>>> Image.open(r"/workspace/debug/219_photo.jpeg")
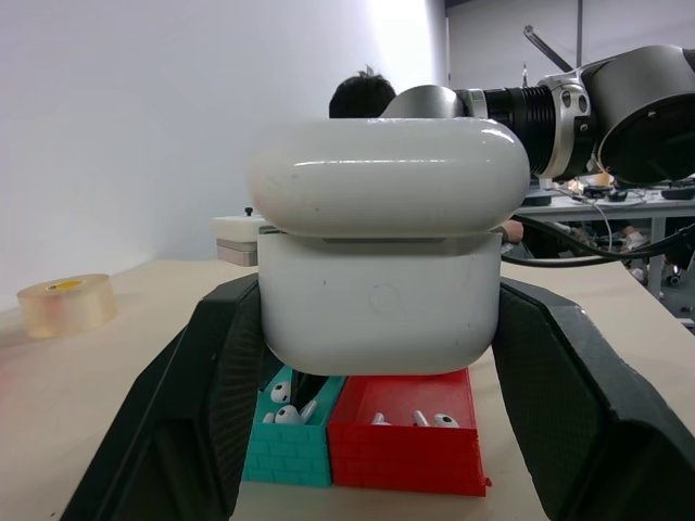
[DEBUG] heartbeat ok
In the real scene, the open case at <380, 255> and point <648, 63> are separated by 251 mm, point to point.
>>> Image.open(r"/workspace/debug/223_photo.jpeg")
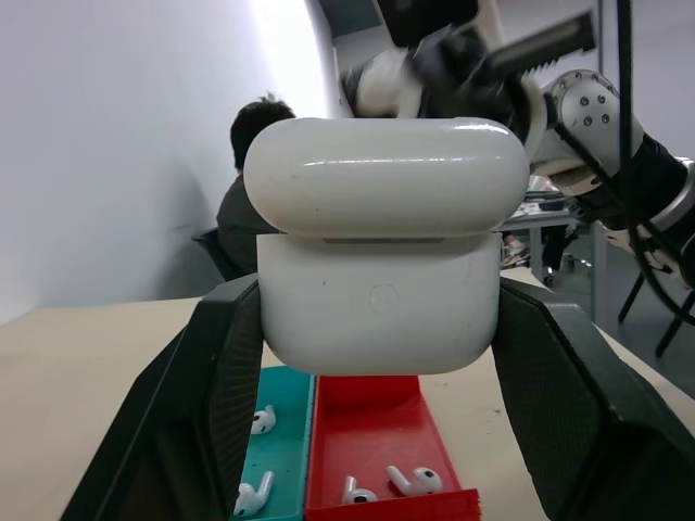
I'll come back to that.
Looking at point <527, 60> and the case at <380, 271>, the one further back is point <527, 60>.
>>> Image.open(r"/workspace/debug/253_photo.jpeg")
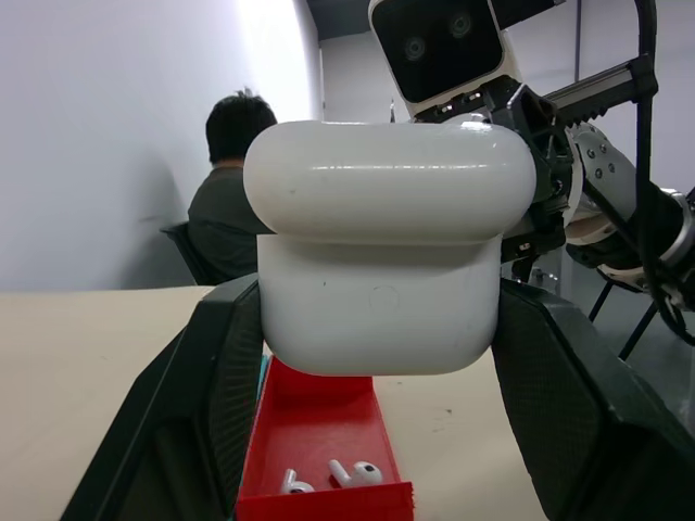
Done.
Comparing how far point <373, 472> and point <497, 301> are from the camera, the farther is point <373, 472>.
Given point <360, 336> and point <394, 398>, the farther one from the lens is point <394, 398>.
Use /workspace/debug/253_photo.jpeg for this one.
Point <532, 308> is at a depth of 77 mm.
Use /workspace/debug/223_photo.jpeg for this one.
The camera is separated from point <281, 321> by 87 mm.
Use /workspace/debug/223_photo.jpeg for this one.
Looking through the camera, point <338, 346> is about 86 mm away.
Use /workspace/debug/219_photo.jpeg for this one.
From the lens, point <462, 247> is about 81 mm away.
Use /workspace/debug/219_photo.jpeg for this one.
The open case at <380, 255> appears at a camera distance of 81 mm.
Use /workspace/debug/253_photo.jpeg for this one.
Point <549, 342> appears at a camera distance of 70 mm.
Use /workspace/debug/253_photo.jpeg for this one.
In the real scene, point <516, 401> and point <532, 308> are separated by 20 mm, point to point.
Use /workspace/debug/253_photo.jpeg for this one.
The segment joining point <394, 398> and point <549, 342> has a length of 280 mm.
